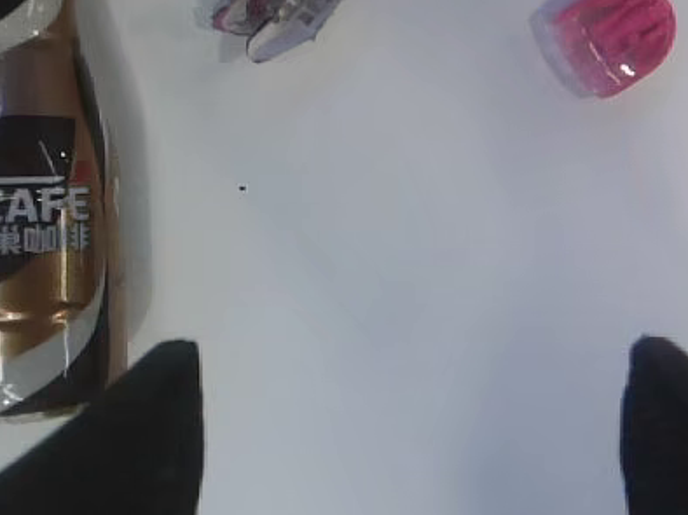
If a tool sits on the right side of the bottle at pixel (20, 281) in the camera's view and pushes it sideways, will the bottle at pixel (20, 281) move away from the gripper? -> yes
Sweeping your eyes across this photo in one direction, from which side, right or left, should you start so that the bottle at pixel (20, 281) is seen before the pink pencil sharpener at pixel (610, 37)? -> left
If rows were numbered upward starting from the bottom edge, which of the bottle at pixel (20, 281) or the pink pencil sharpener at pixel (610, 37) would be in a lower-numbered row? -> the bottle
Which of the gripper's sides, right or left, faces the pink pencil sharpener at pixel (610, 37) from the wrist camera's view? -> right
